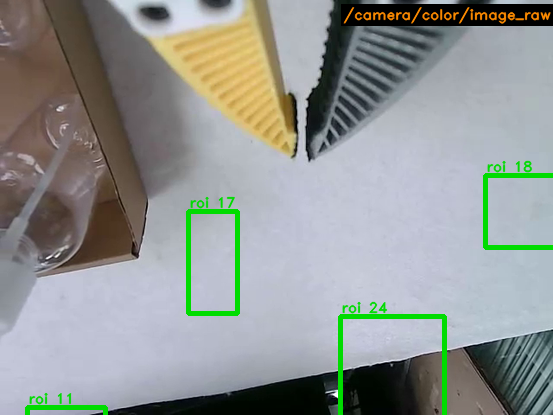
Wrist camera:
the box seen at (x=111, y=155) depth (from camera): 17.9 cm
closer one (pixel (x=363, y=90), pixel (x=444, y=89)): pixel (x=363, y=90)
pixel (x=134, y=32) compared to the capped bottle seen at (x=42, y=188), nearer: the capped bottle seen at (x=42, y=188)
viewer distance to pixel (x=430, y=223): 29.6 cm
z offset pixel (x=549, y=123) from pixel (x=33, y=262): 13.4 cm
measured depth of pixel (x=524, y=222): 31.0 cm
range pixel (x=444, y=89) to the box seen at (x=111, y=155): 18.7 cm
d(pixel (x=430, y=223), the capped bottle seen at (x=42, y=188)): 25.6 cm
